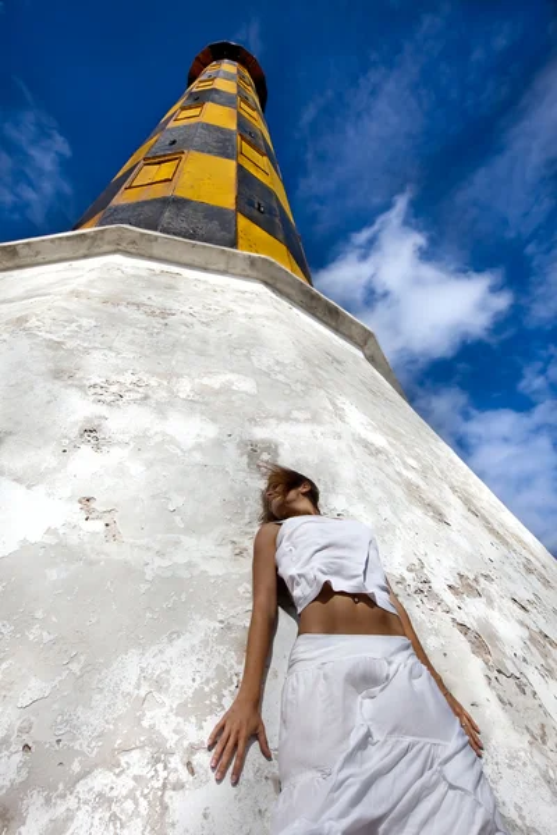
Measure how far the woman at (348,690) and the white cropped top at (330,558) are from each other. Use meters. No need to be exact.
0.43 meters.
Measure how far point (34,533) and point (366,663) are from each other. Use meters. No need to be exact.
1.06 meters.
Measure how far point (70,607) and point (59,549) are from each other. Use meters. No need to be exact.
0.21 meters.
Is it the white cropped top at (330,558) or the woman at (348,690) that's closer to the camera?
The woman.
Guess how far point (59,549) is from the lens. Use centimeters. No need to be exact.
176 centimeters.
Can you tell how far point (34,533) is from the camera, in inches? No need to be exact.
70 inches.
